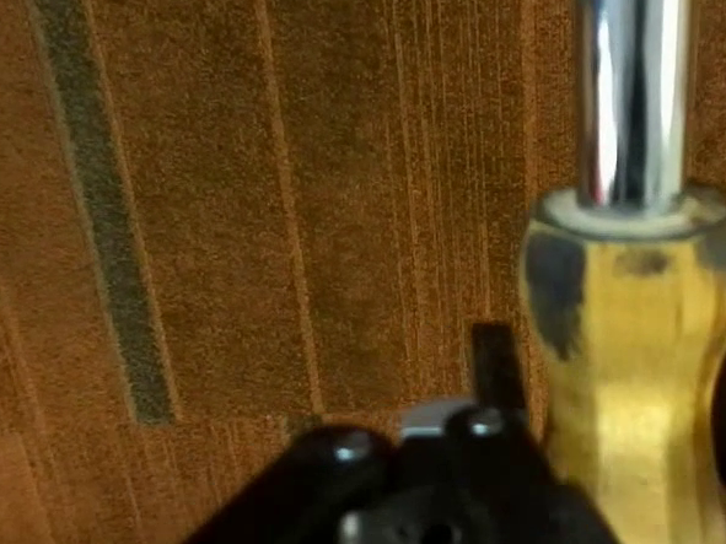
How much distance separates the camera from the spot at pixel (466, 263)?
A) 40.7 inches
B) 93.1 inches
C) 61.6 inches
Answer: A
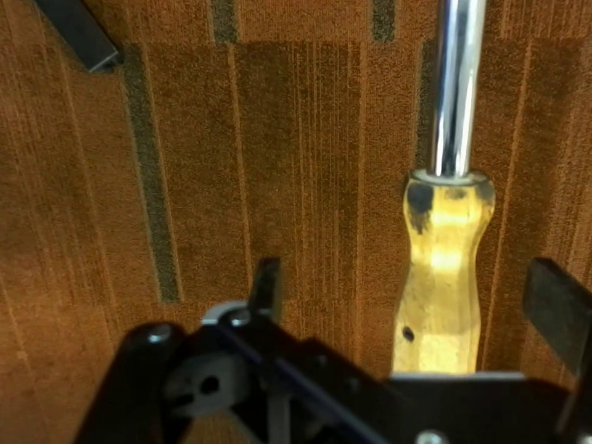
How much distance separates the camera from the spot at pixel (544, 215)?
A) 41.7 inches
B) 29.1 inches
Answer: A
